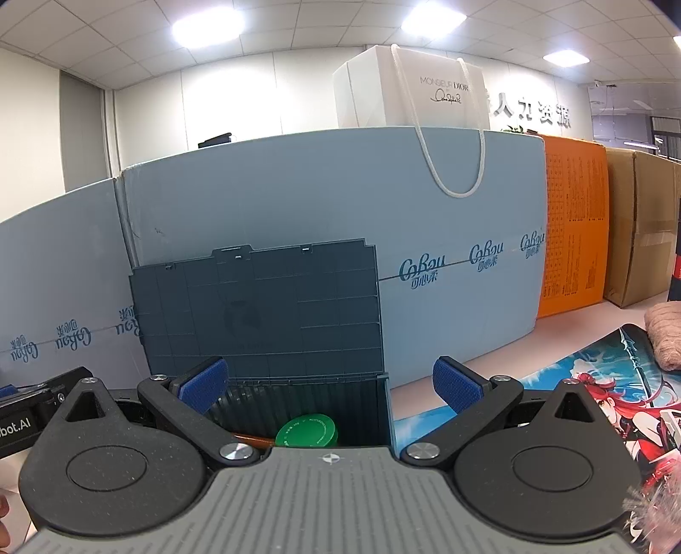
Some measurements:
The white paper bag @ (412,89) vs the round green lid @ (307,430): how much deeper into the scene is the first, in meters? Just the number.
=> 0.04
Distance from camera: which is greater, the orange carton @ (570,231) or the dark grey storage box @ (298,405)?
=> orange carton
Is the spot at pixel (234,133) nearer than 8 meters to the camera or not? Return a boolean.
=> true
